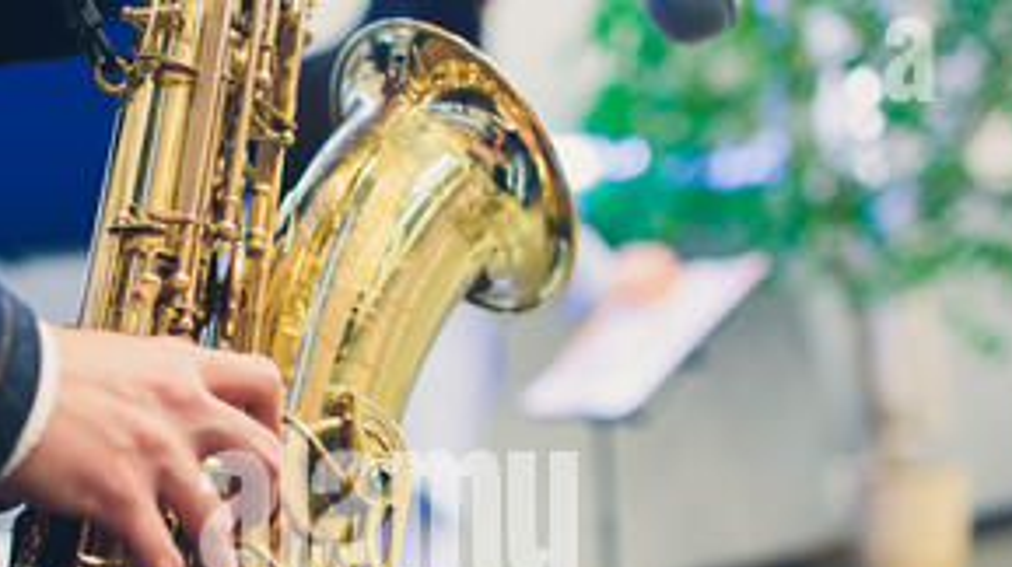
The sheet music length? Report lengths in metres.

0.47 metres

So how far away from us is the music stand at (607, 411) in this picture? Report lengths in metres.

3.33 metres

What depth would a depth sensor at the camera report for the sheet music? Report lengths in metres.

3.45 metres

